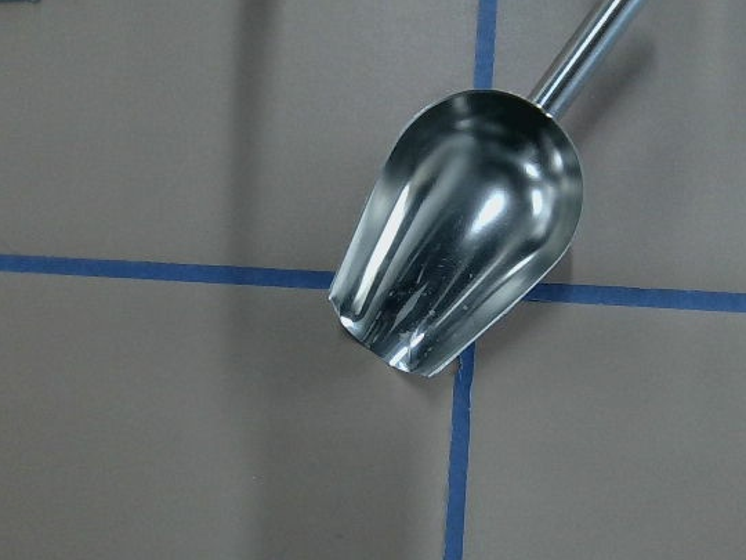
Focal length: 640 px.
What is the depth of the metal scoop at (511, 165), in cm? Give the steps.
Physical span ~ 8.9 cm
Opposite edges: (411, 121), (582, 197)
Span in pixels = sqrt((582 - 411)**2 + (197 - 121)**2) = 187 px
Depth = focal length * physical span / span in pixels = 640 * 8.9 / 187 = 30.5 cm
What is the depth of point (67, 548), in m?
0.36
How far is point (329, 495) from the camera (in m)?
0.35
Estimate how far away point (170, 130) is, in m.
0.36
